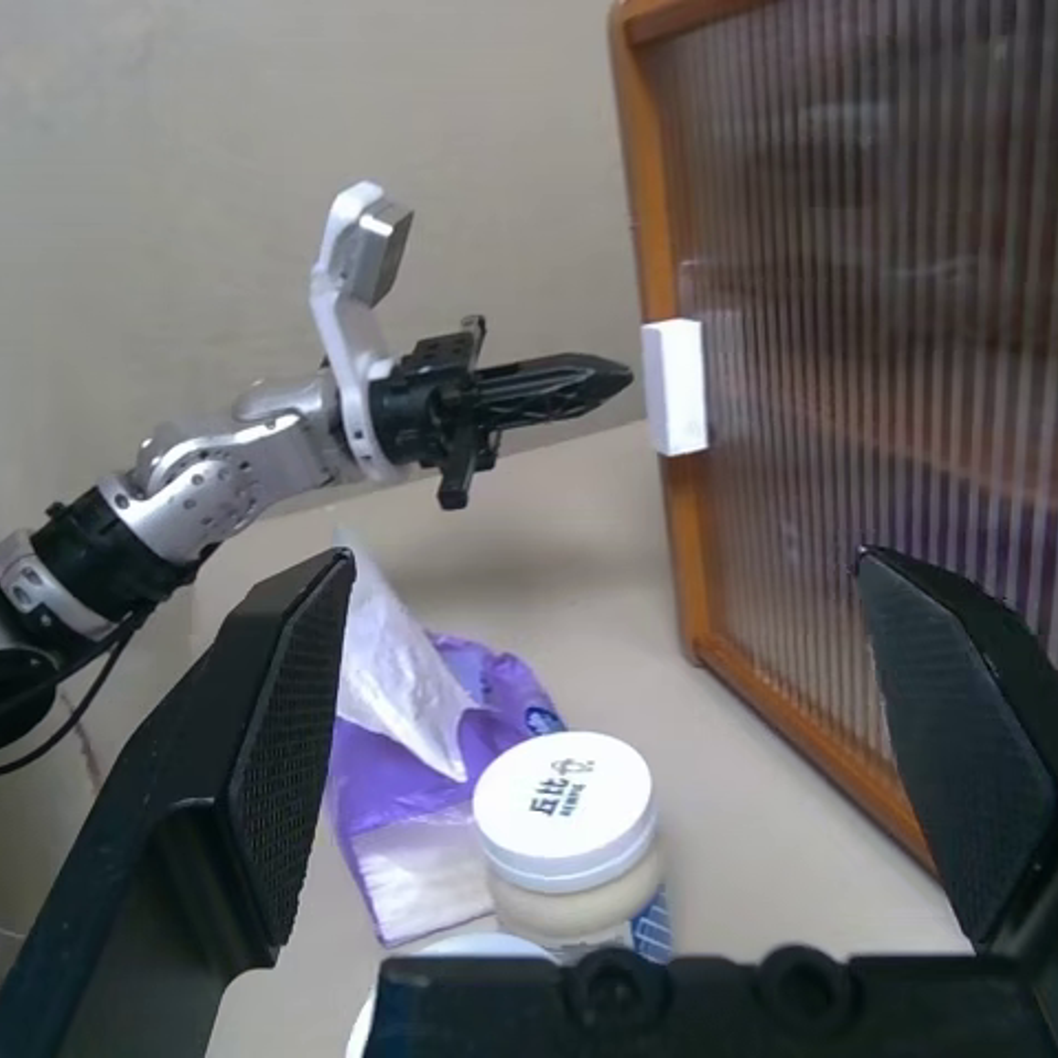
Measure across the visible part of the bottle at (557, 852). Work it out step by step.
Physical size: about 5.1 cm
Endpoints: (489, 861), (657, 840)
Size in the image = sqrt((657 - 489)^2 + (861 - 840)^2) = 169 px
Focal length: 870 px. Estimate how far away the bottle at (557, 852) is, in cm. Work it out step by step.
Distance = focal length * physical size / size in the image = 870 * 5.1 / 169 = 26.3 cm
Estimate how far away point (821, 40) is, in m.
0.242
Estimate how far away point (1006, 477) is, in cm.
22.4
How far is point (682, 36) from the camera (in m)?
0.301
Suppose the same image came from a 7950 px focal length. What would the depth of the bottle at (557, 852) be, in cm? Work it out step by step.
Distance = focal length * physical size / size in the image = 7950 * 5.1 / 169 = 239.9 cm
